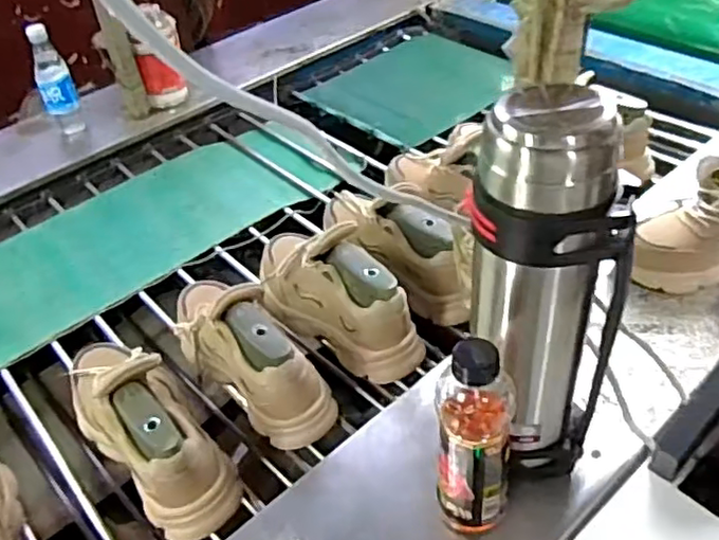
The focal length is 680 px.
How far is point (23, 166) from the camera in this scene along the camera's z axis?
1287 millimetres

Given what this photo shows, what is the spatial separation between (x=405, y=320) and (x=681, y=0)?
4.230 ft

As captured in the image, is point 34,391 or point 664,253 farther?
point 34,391

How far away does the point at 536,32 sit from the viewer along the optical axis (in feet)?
1.847

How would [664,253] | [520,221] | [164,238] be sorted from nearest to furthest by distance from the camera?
[520,221]
[664,253]
[164,238]

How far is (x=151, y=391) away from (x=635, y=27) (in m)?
1.411

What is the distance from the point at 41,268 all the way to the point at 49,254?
0.117ft

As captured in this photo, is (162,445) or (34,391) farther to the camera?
(34,391)

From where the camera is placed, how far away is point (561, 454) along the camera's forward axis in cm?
69.4

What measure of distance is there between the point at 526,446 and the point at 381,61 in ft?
3.709

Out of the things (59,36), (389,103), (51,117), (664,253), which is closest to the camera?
(664,253)

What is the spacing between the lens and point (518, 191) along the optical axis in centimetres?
51.5

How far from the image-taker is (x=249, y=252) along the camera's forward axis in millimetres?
1104

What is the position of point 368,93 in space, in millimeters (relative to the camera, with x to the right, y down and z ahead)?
(20, -398, 1528)

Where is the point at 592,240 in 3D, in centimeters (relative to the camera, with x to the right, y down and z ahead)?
(18.3, -2.3, 53.2)

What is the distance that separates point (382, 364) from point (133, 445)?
1.009 feet

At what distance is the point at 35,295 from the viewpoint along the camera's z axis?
1041 mm

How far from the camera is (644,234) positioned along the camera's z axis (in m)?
0.885

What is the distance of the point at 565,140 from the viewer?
48.6cm

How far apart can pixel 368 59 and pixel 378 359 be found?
3.139 ft

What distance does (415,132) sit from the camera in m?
1.452

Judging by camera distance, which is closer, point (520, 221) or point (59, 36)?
point (520, 221)

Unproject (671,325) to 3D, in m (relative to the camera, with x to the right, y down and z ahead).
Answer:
(0.394, 0.070, 0.853)
